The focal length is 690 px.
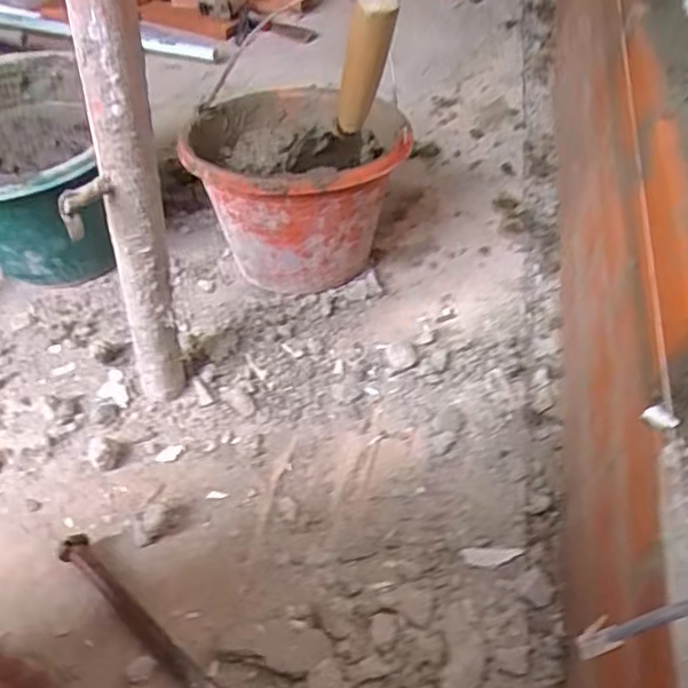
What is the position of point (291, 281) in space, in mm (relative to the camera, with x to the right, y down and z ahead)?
(-59, -68, 769)

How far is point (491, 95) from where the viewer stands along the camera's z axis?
3.859 ft

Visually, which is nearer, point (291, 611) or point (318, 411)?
point (291, 611)

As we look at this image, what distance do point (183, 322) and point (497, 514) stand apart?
39.4cm

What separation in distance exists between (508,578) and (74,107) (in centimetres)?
70.7

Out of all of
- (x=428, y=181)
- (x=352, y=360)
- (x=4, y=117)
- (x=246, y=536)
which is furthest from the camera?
(x=428, y=181)

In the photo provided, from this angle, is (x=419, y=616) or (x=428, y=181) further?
(x=428, y=181)

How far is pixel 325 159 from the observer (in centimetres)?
67.6

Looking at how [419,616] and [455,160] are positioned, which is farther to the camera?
[455,160]

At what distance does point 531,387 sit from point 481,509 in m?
0.164

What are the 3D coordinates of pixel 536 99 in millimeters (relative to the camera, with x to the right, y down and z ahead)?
(313, -398, 1177)

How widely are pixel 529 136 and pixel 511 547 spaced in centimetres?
70.8

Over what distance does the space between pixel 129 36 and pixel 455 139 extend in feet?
2.292

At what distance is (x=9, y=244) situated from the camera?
73.7cm

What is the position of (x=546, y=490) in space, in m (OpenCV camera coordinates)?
(0.184, 0.134, 0.627)

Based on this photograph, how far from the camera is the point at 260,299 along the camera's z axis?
775mm

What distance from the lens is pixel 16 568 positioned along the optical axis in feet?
1.848

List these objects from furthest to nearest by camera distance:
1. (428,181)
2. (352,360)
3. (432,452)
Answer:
(428,181) → (352,360) → (432,452)

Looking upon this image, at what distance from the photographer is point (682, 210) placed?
465 mm

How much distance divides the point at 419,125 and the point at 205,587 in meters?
0.807

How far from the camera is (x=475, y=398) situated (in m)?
0.700

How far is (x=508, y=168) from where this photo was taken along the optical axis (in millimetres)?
1001

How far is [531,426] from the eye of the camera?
0.683m
